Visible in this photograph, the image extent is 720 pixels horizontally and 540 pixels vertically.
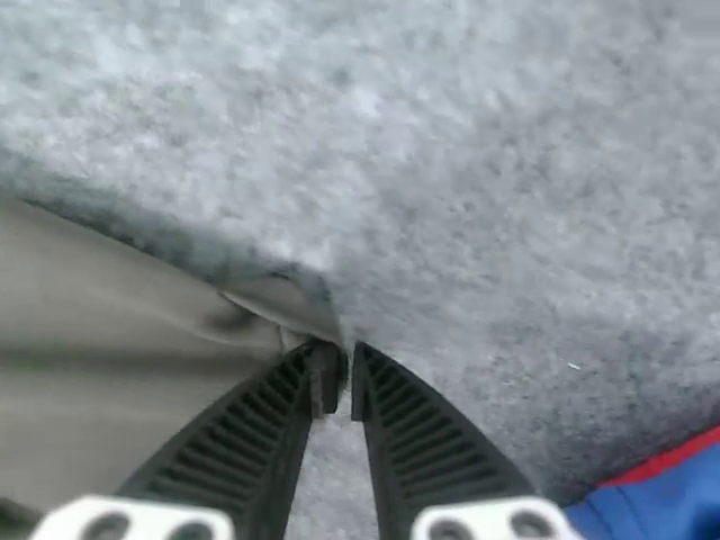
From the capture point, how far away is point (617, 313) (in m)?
0.131

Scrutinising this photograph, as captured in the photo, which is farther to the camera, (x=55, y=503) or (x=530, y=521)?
(x=55, y=503)

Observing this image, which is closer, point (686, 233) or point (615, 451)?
point (686, 233)

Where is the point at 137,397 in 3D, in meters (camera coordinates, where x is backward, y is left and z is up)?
(-0.132, 0.060, -0.033)

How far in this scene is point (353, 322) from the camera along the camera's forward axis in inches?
5.18

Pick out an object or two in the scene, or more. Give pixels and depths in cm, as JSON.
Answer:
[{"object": "shirt", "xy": [113, 348], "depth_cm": 12.7}]

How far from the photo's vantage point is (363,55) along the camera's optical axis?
109 mm

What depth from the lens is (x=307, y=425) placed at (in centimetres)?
11.8

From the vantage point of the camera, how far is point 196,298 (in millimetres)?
121

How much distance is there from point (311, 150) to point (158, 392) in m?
0.074

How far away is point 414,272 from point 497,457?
0.167ft

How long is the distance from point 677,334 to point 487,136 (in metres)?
0.074

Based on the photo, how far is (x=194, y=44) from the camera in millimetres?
109

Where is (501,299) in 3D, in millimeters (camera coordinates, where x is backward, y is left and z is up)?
(-130, -33, -7)

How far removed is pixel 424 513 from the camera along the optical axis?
77 mm

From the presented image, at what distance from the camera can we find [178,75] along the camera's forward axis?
11.1cm

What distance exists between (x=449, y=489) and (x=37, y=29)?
12.3 centimetres

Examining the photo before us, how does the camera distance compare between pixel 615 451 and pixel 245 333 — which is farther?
pixel 615 451
